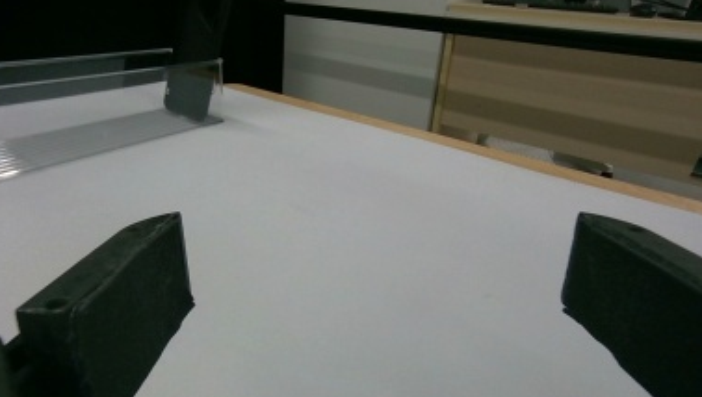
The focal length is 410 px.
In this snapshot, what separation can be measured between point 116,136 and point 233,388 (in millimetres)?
317

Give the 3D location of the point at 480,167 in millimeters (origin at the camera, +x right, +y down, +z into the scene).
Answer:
(130, -31, 413)

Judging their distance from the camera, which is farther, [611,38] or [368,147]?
[611,38]

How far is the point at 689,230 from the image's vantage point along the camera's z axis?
0.322 metres

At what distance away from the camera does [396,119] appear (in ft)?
5.373

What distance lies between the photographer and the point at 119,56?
45.0cm

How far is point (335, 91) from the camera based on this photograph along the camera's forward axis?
5.789ft

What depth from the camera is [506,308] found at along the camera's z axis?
9.02 inches

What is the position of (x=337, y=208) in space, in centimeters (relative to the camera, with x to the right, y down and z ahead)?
(-1.1, 0.8, 32.0)

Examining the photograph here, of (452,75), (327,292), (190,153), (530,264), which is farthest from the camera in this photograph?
(452,75)

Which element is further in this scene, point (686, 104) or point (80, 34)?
point (686, 104)

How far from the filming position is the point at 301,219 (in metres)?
0.301

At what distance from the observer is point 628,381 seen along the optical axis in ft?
0.623

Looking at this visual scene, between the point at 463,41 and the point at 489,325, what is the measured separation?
4.533 feet

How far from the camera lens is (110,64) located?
1.453 feet

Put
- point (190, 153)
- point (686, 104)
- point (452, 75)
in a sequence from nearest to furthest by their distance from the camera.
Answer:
1. point (190, 153)
2. point (686, 104)
3. point (452, 75)

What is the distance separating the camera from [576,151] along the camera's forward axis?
1335mm

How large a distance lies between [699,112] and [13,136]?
4.843 feet

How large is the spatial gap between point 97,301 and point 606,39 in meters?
1.125

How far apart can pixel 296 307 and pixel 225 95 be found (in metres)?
0.469

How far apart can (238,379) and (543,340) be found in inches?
6.03

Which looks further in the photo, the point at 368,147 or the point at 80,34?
the point at 80,34

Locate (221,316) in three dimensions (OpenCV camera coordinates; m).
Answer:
(-0.068, 0.062, 0.210)
